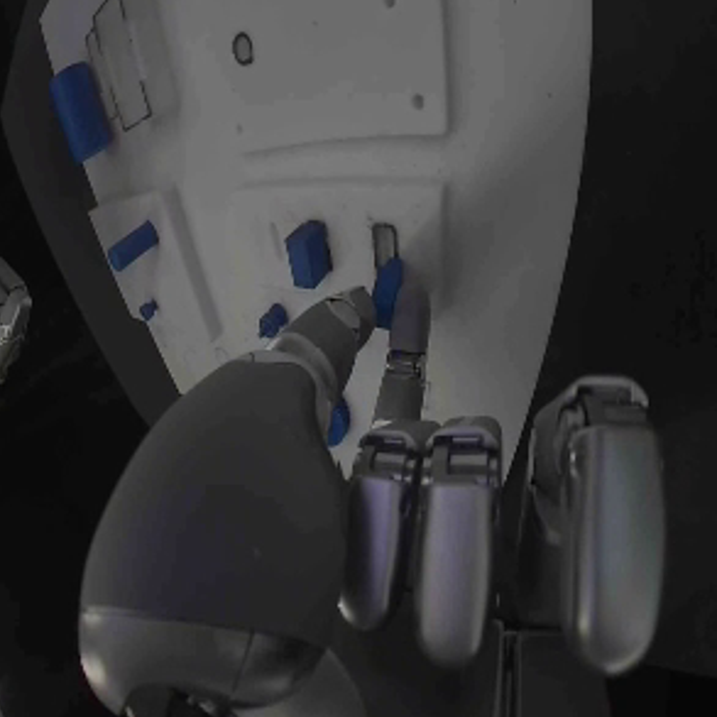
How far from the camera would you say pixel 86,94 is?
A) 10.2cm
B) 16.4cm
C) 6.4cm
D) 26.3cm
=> B) 16.4cm
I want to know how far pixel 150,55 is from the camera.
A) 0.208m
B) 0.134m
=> B) 0.134m
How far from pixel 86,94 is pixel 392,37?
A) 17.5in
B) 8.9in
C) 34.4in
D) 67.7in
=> B) 8.9in
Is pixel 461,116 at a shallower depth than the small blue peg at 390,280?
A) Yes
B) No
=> A) Yes
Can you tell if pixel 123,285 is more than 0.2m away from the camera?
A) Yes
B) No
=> A) Yes
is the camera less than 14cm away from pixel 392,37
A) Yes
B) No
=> A) Yes
